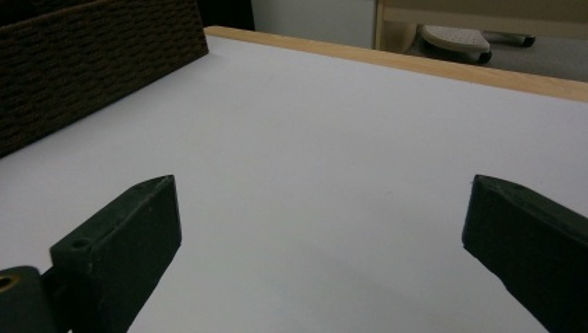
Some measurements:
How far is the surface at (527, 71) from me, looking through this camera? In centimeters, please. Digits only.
148
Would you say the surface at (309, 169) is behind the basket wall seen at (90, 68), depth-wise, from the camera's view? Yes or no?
no
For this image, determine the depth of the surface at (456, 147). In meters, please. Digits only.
0.29
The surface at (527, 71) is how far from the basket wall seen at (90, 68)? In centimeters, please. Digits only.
183
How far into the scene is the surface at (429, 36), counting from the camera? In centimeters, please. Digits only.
170
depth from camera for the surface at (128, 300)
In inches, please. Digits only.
3
